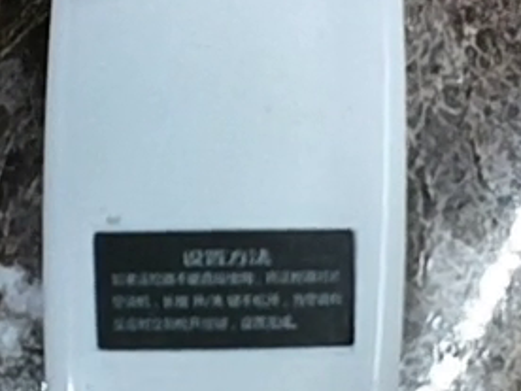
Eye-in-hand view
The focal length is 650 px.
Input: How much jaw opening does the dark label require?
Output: 1.6 cm
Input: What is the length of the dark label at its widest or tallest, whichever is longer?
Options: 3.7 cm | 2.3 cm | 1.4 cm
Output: 3.7 cm
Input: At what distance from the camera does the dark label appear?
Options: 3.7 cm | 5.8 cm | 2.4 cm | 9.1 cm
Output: 9.1 cm
